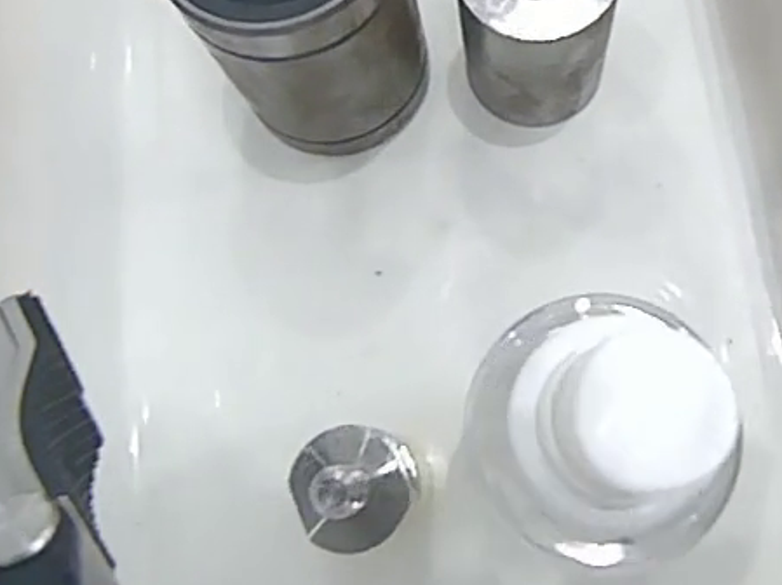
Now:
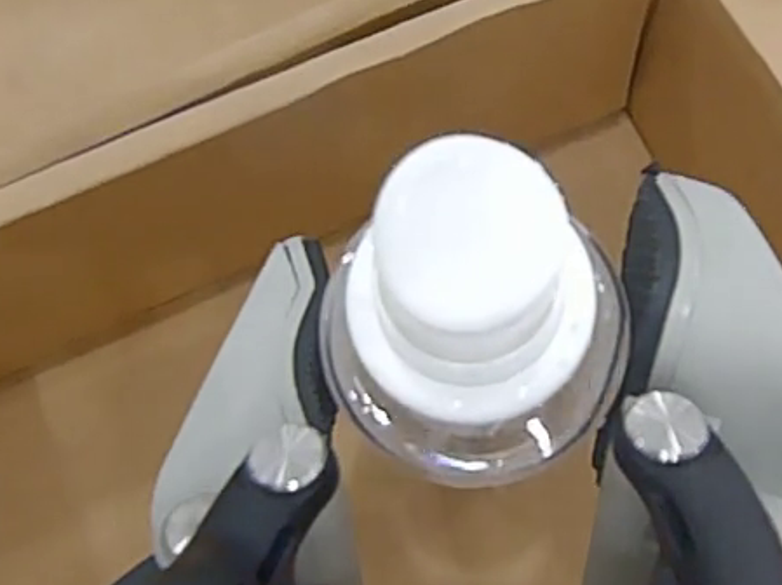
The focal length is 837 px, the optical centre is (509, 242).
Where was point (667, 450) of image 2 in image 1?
moved
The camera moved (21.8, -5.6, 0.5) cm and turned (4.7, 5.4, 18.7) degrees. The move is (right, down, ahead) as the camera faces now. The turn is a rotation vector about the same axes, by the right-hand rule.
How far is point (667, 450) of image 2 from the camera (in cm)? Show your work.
Same point in image 1: it moved, so can't triangulate
Depth by eye ≈ 8.7 cm
